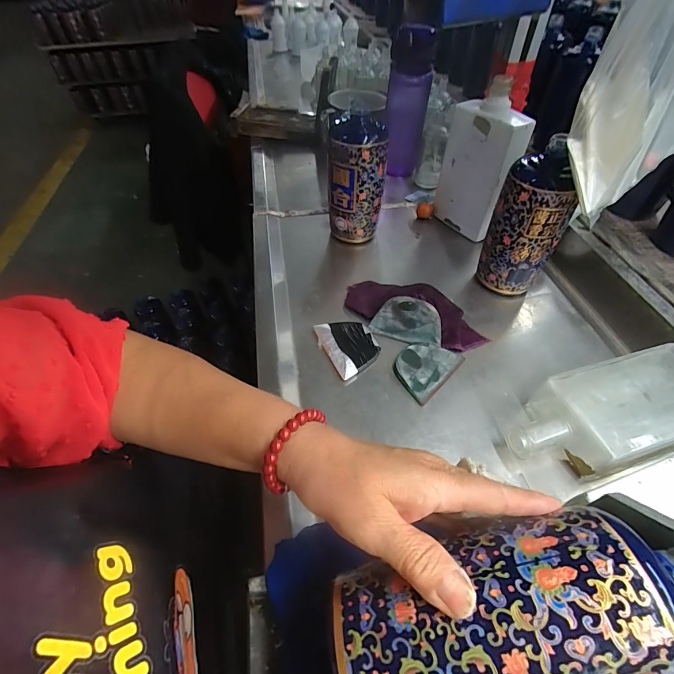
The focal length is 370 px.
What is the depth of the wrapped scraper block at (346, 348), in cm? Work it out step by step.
Endpoints: (314, 325), (352, 380)
Real size ~ 7.9 cm
Apparent size = sqrt((352 - 314)**2 + (380 - 325)**2) = 67 px
Distance from the camera = focal length * real size / apparent size = 370 * 7.9 / 67 = 43.6 cm
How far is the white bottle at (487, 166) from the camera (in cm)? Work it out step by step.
Endpoints: (511, 79), (443, 222)
Real size ~ 23.6 cm
Apparent size = sqrt((511 - 443)**2 + (222 - 79)**2) = 158 px
Distance from the camera = focal length * real size / apparent size = 370 * 23.6 / 158 = 55.3 cm
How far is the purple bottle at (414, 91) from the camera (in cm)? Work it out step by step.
Endpoints: (415, 23), (402, 177)
Real size ~ 28.2 cm
Apparent size = sqrt((415 - 402)**2 + (177 - 23)**2) = 155 px
Distance from the camera = focal length * real size / apparent size = 370 * 28.2 / 155 = 67.3 cm
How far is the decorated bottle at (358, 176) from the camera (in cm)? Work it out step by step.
Endpoints: (358, 89), (358, 244)
Real size ~ 22.9 cm
Apparent size = 244 - 89 = 155 px
Distance from the camera = focal length * real size / apparent size = 370 * 22.9 / 155 = 54.7 cm
